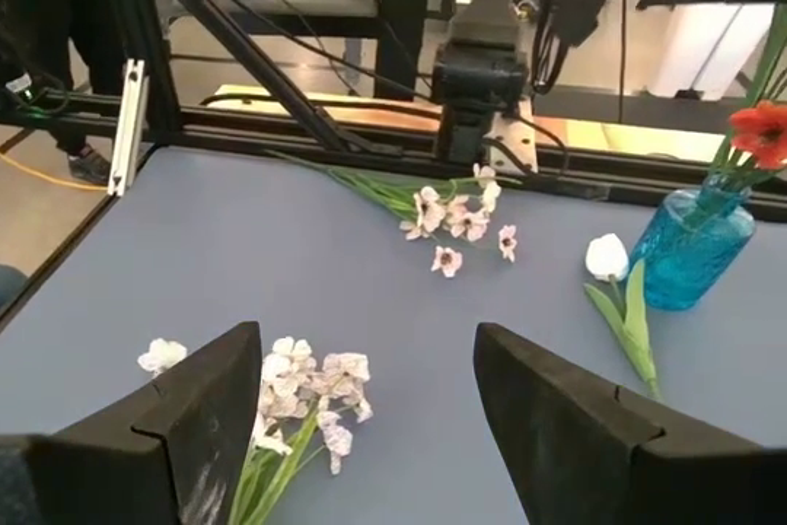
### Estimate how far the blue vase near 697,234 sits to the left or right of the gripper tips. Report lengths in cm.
Right 27 centimeters.

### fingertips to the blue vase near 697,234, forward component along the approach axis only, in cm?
25 centimeters.

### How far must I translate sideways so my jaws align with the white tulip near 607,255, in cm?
Right 23 centimeters.

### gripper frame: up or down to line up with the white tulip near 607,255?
Down.

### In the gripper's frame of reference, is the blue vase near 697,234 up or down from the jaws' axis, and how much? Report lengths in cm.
Down 5 centimeters.

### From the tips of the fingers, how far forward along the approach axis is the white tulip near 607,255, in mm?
291 millimeters.

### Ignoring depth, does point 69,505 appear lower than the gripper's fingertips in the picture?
Yes.

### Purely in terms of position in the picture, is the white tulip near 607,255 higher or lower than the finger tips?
Higher.

